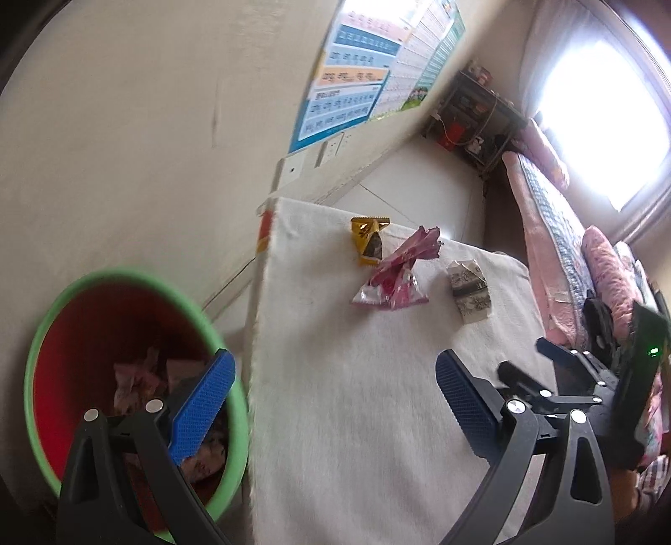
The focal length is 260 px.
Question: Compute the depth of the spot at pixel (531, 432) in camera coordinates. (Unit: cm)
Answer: It's 5.0 centimetres away.

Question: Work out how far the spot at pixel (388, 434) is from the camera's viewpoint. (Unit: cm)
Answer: That's 21.7 centimetres.

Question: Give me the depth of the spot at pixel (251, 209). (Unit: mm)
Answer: Close to 497 millimetres.

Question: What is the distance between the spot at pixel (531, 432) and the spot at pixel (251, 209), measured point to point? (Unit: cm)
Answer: Best guess: 54.0 centimetres.

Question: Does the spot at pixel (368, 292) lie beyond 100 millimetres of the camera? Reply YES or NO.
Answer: YES.

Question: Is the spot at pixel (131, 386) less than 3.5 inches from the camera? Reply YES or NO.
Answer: NO.

